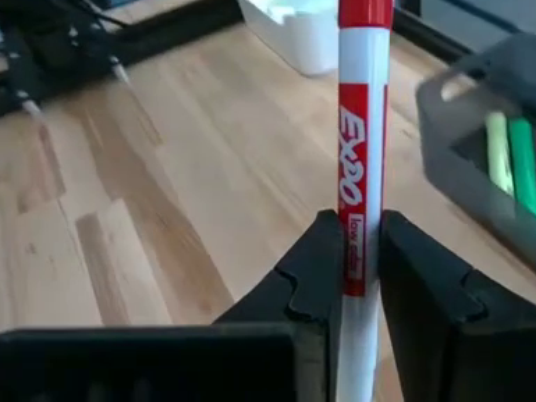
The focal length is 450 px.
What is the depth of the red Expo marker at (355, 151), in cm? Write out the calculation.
Physical size ≈ 1.0 cm
Endpoints: (339, 151), (385, 151)
Size in pixels = 385 - 339 = 46 px
Depth = focal length * physical size / size in pixels = 450 * 1.0 / 46 = 9.8 cm
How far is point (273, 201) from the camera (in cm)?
39.1
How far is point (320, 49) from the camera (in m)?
0.491
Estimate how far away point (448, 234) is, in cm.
35.0
